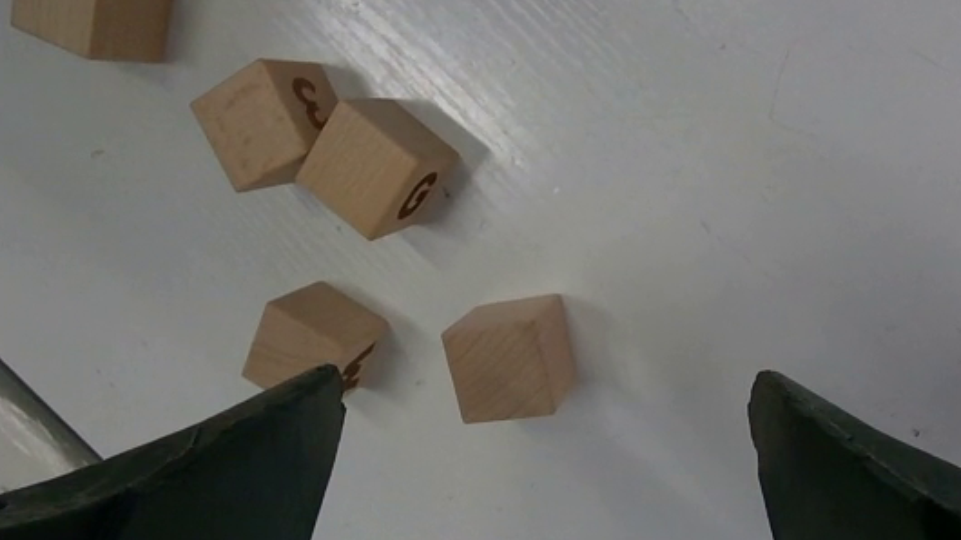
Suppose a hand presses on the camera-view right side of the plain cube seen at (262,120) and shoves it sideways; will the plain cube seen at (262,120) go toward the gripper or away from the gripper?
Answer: Away from the gripper
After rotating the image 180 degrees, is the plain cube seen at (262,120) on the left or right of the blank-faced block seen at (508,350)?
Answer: Right
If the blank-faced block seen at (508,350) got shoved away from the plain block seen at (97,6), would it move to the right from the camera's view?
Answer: Yes
